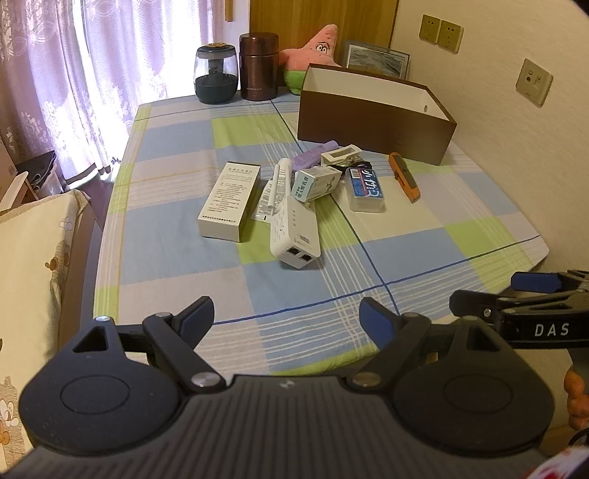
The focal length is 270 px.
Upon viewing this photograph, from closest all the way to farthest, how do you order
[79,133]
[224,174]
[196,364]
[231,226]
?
[196,364] → [231,226] → [224,174] → [79,133]

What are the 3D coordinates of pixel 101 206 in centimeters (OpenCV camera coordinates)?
(-114.5, -17.9, 140.7)

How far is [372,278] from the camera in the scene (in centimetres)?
35.6

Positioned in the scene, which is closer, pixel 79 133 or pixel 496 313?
pixel 496 313

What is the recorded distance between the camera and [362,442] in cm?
4.0

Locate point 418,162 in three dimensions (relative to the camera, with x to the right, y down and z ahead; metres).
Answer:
(0.296, -0.164, 0.556)

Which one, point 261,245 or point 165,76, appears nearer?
point 261,245

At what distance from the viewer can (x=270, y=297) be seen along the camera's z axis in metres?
0.329

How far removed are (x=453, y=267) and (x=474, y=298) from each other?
0.266m

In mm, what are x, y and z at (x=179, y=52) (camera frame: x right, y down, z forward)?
(-627, -1057, 1244)

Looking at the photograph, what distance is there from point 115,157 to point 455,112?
6.127ft

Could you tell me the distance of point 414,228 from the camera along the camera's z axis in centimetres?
42.1

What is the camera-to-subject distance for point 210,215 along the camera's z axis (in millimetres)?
361

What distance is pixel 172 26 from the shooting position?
1109 mm

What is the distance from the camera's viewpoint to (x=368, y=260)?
0.375 m

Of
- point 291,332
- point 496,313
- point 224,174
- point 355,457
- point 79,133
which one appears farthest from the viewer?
point 79,133

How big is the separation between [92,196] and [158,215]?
153.7 centimetres

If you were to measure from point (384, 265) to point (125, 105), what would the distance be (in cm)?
171.3

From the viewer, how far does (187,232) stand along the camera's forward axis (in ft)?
1.264

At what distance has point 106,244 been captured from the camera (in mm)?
357

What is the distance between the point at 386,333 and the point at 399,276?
0.938ft

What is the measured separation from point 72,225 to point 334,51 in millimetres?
1077

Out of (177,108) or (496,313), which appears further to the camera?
(177,108)
